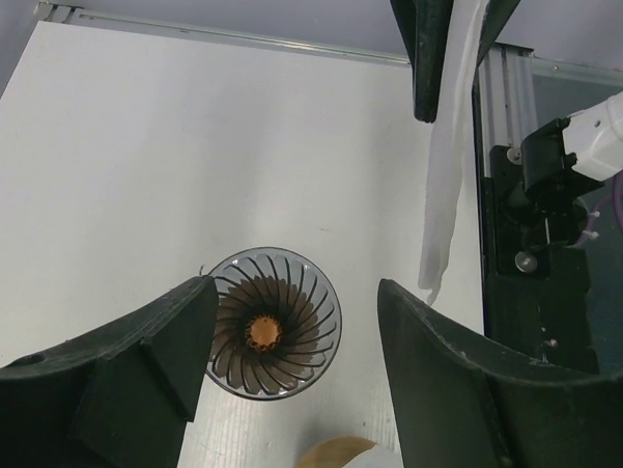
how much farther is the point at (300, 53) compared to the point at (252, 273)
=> 32.7 centimeters.
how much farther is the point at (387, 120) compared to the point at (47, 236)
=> 10.2 centimeters.
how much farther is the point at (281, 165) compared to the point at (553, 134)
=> 12.2 centimeters.
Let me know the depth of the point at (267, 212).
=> 54.1 centimeters.
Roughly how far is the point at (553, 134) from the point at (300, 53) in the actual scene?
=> 39.5 centimeters.
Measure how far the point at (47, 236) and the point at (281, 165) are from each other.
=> 31.6 centimeters.
